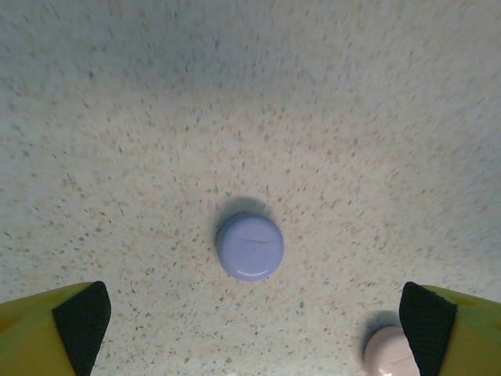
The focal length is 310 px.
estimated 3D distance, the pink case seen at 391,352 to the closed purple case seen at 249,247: 0.142 m.
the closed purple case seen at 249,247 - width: 0.050 m.
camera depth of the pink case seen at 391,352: 0.234 m.
